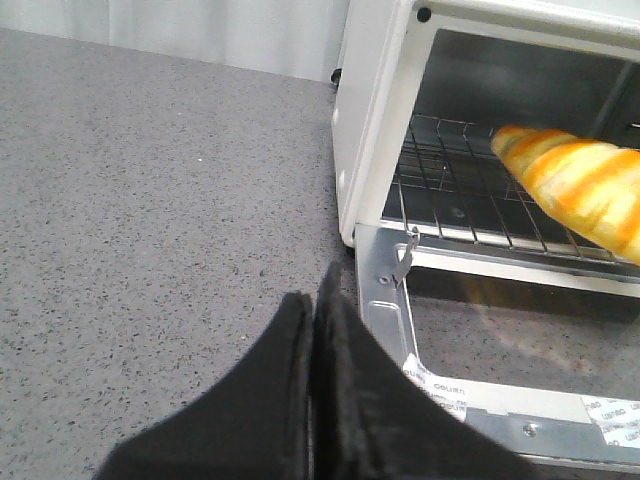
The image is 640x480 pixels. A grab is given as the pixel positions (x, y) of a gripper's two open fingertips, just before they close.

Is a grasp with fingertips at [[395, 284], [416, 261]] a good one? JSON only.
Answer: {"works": false, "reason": "blocked"}

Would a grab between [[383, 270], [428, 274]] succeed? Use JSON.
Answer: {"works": true}

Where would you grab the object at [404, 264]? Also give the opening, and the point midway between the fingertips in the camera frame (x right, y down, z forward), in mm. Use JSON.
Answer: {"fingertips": [[373, 263], [435, 273]], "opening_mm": 41, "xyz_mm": [54, 32, 314]}

